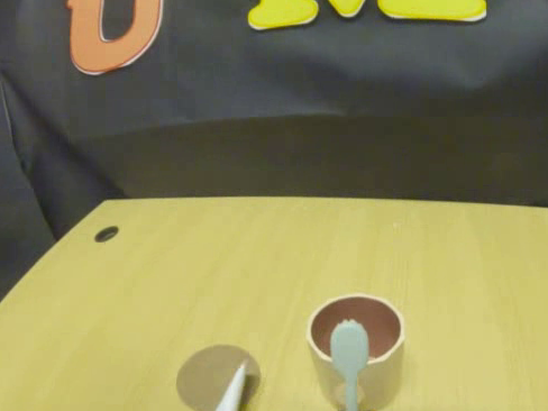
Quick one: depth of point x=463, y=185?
54 cm.
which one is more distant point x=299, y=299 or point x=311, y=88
Point x=311, y=88.
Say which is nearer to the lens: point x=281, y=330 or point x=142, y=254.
Point x=281, y=330.
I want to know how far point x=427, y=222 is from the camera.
53 cm.
